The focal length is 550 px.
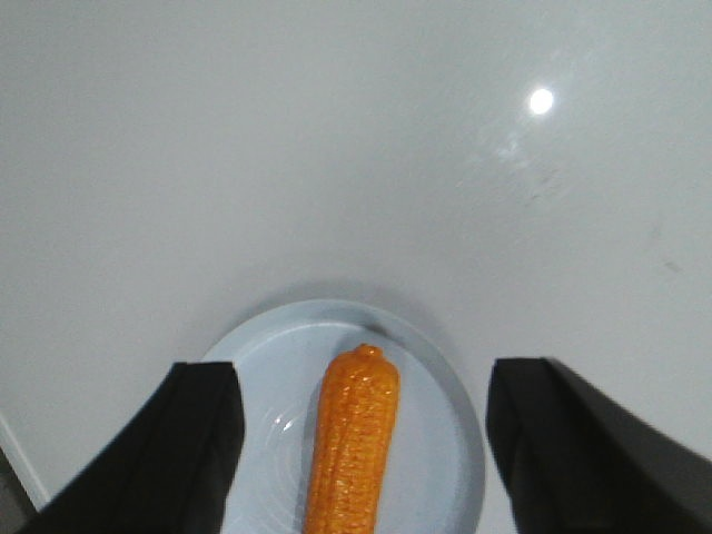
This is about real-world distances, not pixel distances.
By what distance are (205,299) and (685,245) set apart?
0.952 feet

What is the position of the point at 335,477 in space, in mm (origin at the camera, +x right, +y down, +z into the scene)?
(-9, 114, 281)

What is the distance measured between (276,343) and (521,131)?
198mm

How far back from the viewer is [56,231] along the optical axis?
1.136ft

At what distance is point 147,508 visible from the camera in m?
0.073

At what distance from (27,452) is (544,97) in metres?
0.382

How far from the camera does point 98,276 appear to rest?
34.3 cm

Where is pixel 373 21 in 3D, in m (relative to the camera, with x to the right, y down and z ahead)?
(0.013, -0.149, 0.352)

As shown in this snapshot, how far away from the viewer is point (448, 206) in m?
0.337

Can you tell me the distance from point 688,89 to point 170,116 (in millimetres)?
322

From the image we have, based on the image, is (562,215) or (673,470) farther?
(562,215)

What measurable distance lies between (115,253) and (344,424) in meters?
0.180

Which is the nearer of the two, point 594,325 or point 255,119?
point 594,325

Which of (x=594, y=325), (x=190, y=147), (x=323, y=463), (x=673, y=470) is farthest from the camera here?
(x=190, y=147)

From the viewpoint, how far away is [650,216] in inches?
13.02

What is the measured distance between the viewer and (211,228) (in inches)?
13.49

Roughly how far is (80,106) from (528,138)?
0.285 metres

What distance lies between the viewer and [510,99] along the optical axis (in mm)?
343

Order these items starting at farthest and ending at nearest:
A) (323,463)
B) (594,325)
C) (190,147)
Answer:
1. (190,147)
2. (594,325)
3. (323,463)

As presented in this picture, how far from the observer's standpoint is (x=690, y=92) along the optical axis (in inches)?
13.30

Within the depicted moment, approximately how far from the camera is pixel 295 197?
0.343m

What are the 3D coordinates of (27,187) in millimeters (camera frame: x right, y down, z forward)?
(-206, -42, 350)
